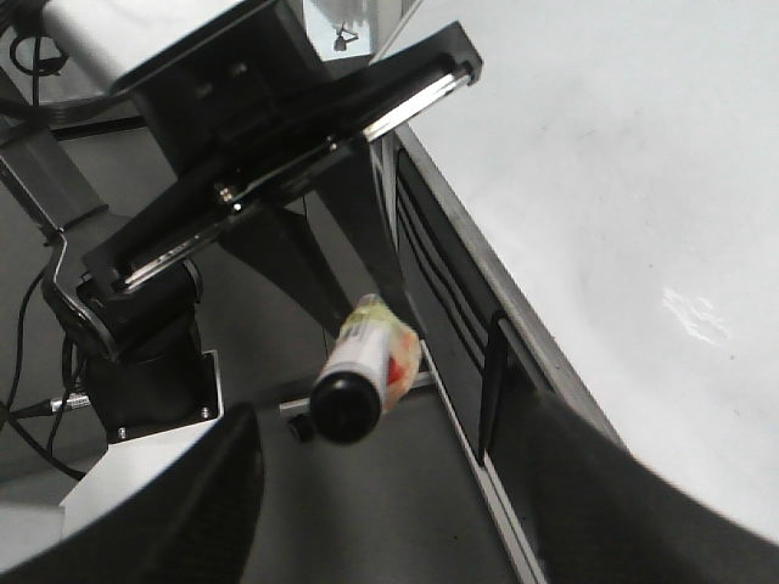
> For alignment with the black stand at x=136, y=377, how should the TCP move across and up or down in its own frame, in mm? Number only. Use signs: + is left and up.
[199, -168]
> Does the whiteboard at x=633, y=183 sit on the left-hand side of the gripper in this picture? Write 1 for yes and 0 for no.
0
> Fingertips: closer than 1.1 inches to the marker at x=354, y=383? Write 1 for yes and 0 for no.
1
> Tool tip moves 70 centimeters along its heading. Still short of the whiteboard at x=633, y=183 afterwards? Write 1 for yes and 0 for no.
0
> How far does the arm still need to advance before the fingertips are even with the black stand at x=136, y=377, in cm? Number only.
31.9
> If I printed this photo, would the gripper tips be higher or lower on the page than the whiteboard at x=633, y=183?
lower
